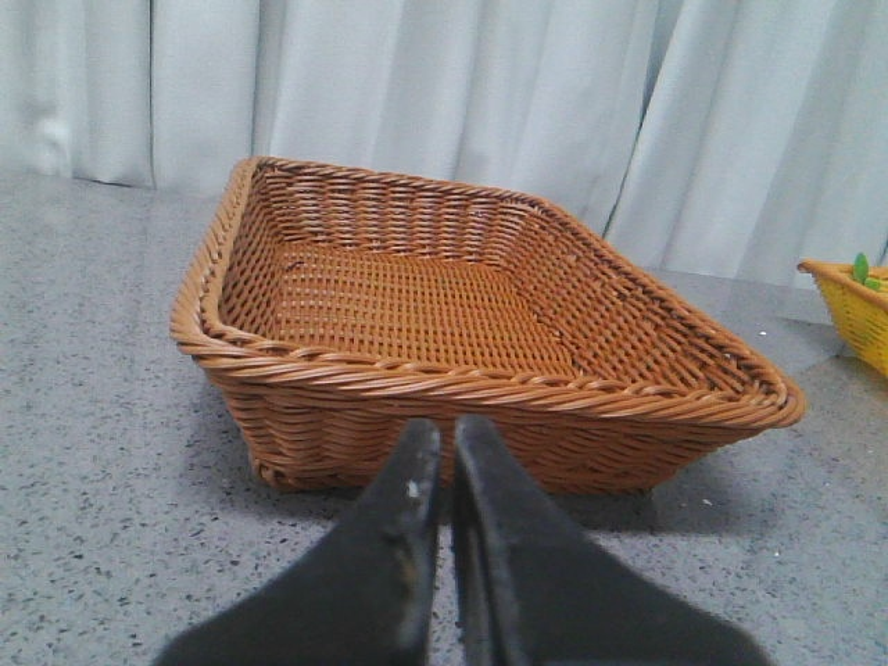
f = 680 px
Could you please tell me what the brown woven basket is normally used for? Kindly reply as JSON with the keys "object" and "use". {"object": "brown woven basket", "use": "holding, storing or carrying items"}
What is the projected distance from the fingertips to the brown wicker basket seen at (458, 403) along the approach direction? About 10.1 cm.
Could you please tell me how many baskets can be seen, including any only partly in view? Two baskets.
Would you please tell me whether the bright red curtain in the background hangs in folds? It does, but it's whitish, not red.
